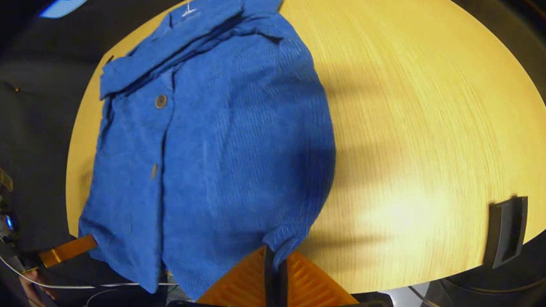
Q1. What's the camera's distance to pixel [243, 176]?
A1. approximately 0.175 meters

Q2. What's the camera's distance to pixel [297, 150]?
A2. approximately 0.170 meters

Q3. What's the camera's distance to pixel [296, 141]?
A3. approximately 0.173 meters

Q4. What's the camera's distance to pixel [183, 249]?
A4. approximately 0.172 meters

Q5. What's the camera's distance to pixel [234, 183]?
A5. approximately 0.176 meters

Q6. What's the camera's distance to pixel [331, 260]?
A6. approximately 0.149 meters

